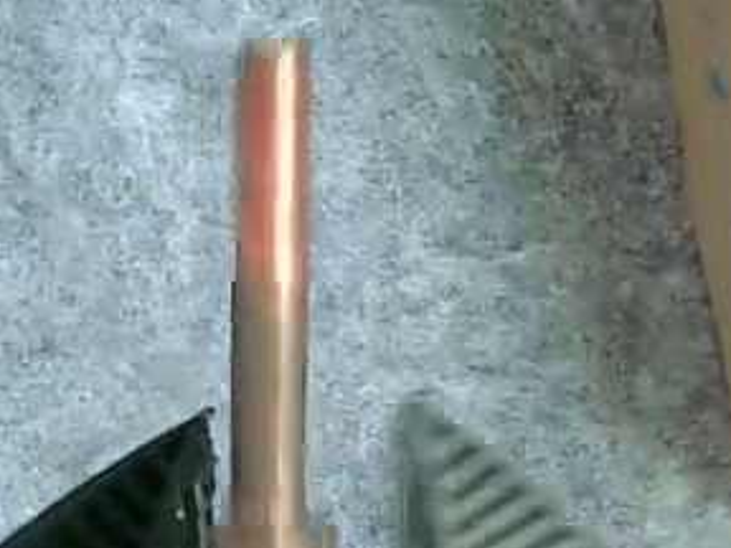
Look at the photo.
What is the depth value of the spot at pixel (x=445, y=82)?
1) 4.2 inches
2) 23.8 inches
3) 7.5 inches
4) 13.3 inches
3
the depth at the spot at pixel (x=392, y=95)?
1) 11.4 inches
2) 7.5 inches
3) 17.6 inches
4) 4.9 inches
2
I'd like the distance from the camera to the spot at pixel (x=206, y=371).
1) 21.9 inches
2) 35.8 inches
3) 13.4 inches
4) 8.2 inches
4
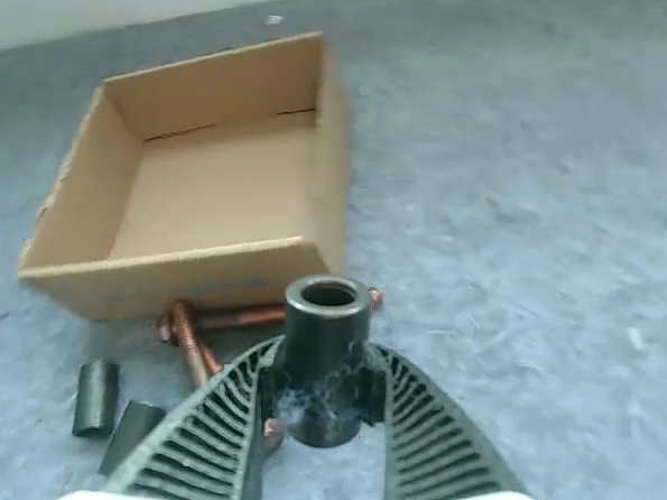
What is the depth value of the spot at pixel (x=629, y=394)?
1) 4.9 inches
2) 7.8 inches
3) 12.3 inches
2
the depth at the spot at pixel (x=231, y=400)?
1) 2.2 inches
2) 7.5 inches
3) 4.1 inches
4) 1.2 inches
3
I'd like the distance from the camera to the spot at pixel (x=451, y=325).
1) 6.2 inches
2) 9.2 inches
2
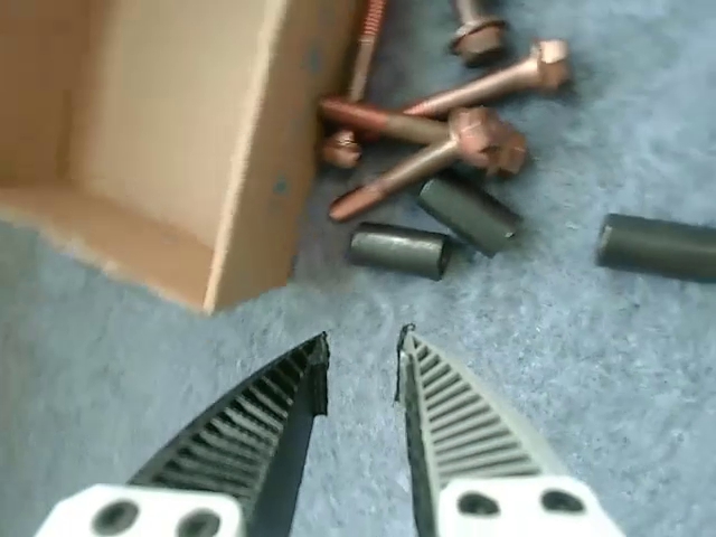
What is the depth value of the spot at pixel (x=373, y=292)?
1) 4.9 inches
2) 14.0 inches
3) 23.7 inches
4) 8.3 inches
4
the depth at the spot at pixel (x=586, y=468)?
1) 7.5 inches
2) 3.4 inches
1
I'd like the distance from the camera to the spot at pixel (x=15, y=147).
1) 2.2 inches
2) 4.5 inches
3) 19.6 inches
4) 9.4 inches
4
